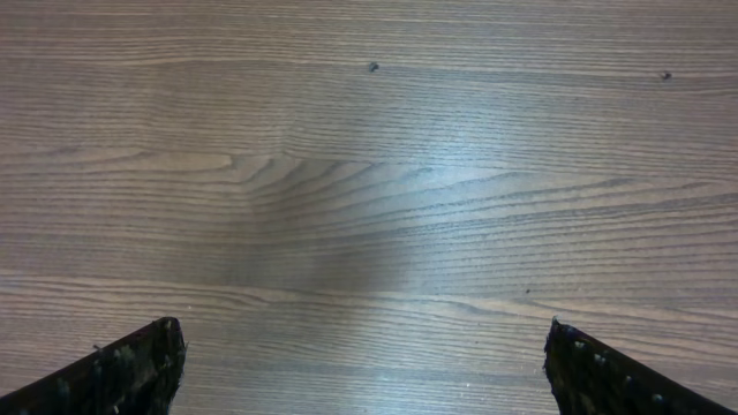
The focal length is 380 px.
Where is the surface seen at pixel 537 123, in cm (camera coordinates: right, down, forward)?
(15.6, -7.8, 34.7)

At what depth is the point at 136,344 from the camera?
77 millimetres

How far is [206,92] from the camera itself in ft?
1.147

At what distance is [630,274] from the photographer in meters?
0.350

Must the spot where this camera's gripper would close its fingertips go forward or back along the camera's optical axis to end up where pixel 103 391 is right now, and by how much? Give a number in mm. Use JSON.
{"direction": "back", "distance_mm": 28}

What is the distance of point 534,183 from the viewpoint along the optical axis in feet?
1.144

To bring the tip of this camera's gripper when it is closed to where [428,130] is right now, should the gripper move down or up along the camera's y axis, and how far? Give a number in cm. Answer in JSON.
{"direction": "up", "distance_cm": 10.5}

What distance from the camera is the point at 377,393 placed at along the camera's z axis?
35.5 centimetres

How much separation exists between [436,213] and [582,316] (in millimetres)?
170

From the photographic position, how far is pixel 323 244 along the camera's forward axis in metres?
0.352

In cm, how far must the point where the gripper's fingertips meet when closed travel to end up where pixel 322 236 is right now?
26.0

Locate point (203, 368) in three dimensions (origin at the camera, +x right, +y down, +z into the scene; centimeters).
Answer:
(-16.0, 15.4, 35.6)

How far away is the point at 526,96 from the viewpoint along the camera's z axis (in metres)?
0.347

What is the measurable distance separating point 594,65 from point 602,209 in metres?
0.135

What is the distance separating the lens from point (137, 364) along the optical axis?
0.077 metres

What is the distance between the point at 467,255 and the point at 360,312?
114 mm

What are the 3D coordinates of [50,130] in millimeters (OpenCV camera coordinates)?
(-304, -73, 352)

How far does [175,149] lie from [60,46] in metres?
0.146

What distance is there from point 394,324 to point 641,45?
1.141 ft

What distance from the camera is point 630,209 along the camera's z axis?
0.349 m

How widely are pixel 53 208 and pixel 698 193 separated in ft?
2.000

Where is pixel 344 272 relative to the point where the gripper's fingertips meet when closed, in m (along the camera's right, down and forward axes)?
(-0.024, 0.027, 0.257)
